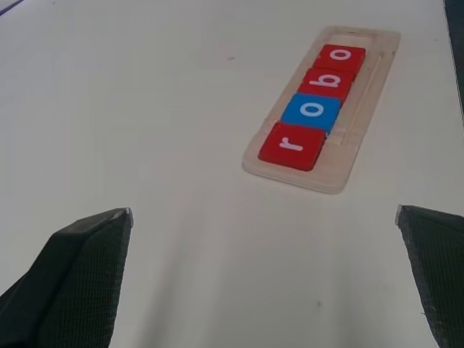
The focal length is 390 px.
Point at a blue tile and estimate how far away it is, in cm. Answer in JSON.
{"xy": [306, 110], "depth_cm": 22.9}
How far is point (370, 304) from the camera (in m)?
0.155
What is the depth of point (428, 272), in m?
0.089
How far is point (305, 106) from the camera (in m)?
0.231
